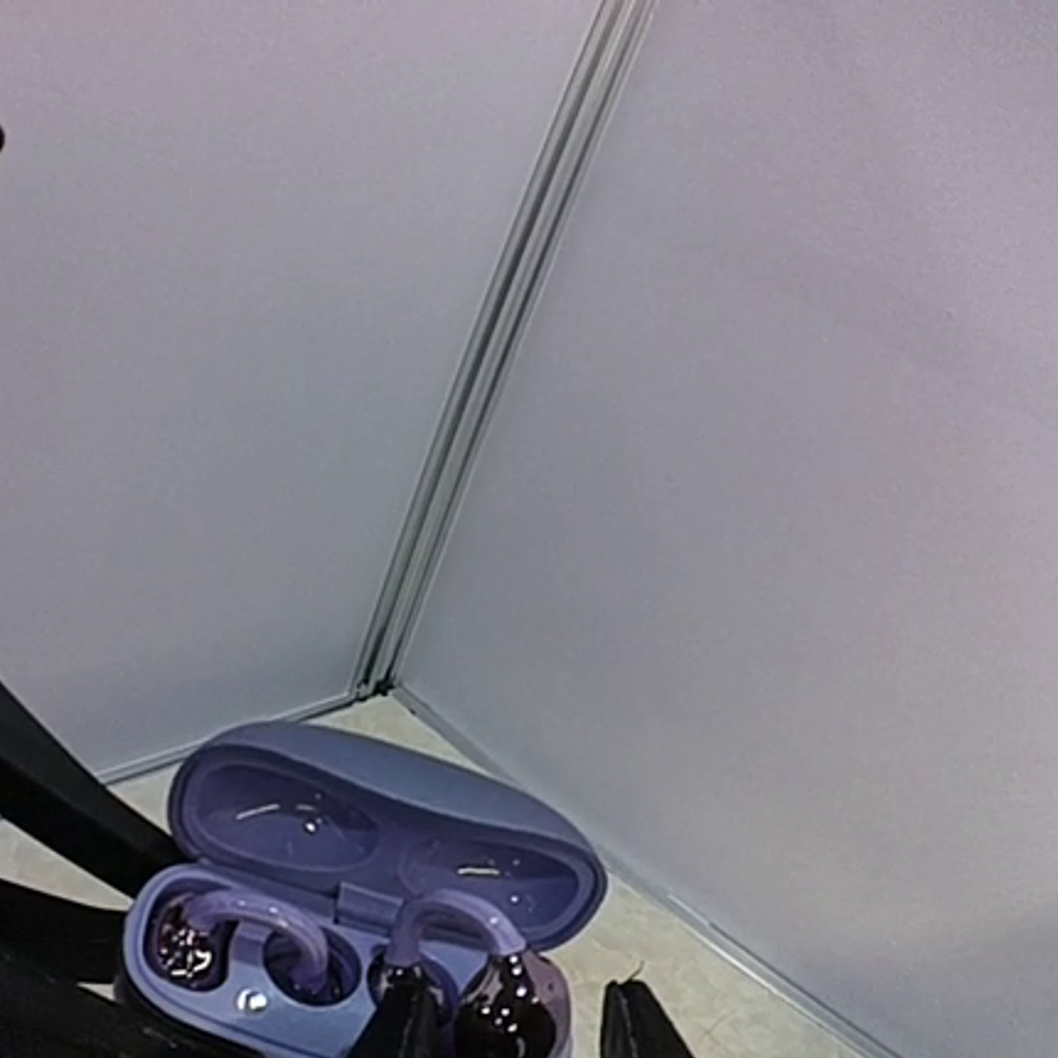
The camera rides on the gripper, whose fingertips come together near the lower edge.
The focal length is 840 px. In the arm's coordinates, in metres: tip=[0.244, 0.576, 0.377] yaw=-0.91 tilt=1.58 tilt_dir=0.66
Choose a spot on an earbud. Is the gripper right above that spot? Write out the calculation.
Earbud: at (515, 1019)
Going straight down, the gripper lands at: (508, 1029)
Gap right in the image ≈ 0.000 m
Gap up in the image ≈ 0.002 m
Image right, in the arm's axes = (cos(yaw), sin(yaw)) = (cos(-0.91), sin(-0.91)) = (0.614, -0.790)
Image up, in the arm's axes = (-sin(yaw), cos(yaw)) = (0.790, 0.614)
Move = gap right · image right + gap up · image up = 0.000 · (0.614, -0.790) + 0.002 · (0.790, 0.614) = (0.002, 0.001) m
Target = tip + move = (0.244, 0.576) + (0.002, 0.001) = (0.246, 0.577) m
Distance to move = √(0.002² + 0.001²) = 0.002 m
Lined up (within 0.02 m)? 0.002 < 0.02, so yes
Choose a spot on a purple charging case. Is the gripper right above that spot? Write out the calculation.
Purple charging case: at (318, 818)
Going straight down, the gripper lands at: (508, 1029)
Gap right in the image ≈ -0.029 m
Gap up in the image ≈ 0.025 m
Image right, in the arm's axes = (cos(yaw), sin(yaw)) = (cos(-0.91), sin(-0.91)) = (0.614, -0.790)
Image up, in the arm's axes = (-sin(yaw), cos(yaw)) = (0.790, 0.614)
Move = gap right · image right + gap up · image up = -0.029 · (0.614, -0.790) + 0.025 · (0.790, 0.614) = (0.002, 0.038) m
Target = tip + move = (0.244, 0.576) + (0.002, 0.038) = (0.246, 0.614) m
Distance to move = √(0.002² + 0.038²) = 0.038 m
Lined up (within 0.02 m)? 0.038 ≥ 0.02, so no
